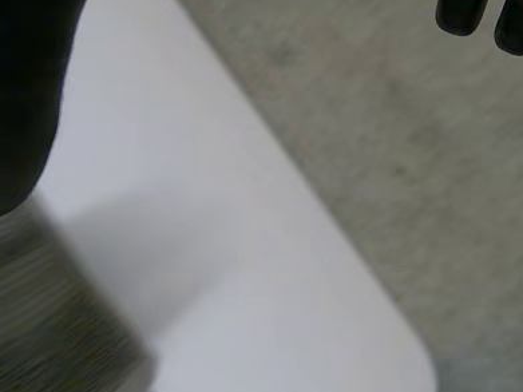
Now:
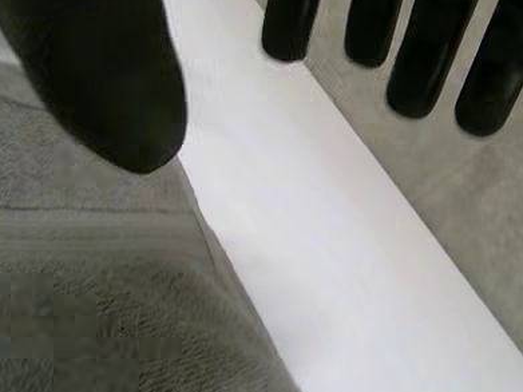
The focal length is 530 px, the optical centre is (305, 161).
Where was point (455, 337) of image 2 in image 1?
[163, 65]
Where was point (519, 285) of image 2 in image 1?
[244, 34]
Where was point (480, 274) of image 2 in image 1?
[212, 27]
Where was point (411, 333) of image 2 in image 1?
[104, 49]
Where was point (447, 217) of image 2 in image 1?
out of view
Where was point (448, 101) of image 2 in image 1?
out of view
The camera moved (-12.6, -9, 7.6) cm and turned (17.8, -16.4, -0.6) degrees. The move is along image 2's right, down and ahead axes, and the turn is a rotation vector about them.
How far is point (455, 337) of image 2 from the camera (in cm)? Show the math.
In image 1: (163, 65)
Lens distortion: small
With the camera's turn undone = (163, 65) rotated by (-17.8, 16.4, 0.6) degrees = (320, 232)
Parallax in x = 320 - 455 = -135 px
Pixels from centre = 320 - 305 = 15 px
Depth = (focal length * move right - pixels from centre * move ahead) / parallax = (530 * (-12.6) - 15 * 7.6) / (-135) = (-6678 - 114) / (-135) = -6792 / (-135) = 50.3 cm
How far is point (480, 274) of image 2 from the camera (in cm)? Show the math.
In image 1: (212, 27)
Lens distortion: small
With the camera's turn undone = (212, 27) rotated by (-17.8, 16.4, 0.6) degrees = (367, 196)
Parallax in x = 367 - 480 = -113 px
Pixels from centre = 367 - 305 = 62 px
Depth = (focal length * move right - pixels from centre * move ahead) / parallax = (530 * (-12.6) - 62 * 7.6) / (-113) = (-6678 - 471.2) / (-113) = -7149.2 / (-113) = 63.3 cm
